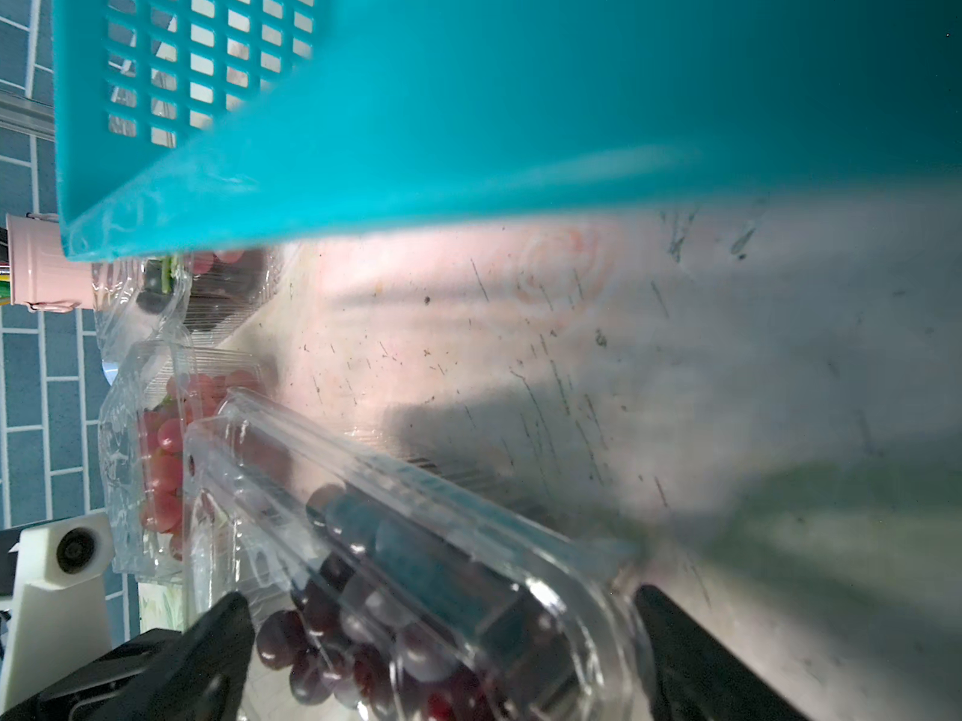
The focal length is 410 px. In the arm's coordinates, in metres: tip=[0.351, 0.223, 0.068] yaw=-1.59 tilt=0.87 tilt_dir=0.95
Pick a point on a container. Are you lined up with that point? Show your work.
Container: pixel (174, 379)
Going straight down, the gripper lands at: (548, 532)
Error right in the image ≈ -0.195 m
Error up in the image ≈ 0.042 m
Image right, in the arm's axes = (cos(yaw), sin(yaw)) = (cos(-1.59), sin(-1.59)) = (-0.019, -1.000)
Image up, in the arm's axes = (-sin(yaw), cos(yaw)) = (1.000, -0.019)
Move = error right × image right + error up × image up = -0.195 × (-0.019, -1.000) + 0.042 × (1.000, -0.019) = (0.046, 0.194) m
Goal = tip + move = (0.351, 0.223) + (0.046, 0.194) = (0.397, 0.417) m
Distance to move = √(0.046² + 0.194²) = 0.199 m
Lined up (within 0.02 m)? 0.199 ≥ 0.02, so no
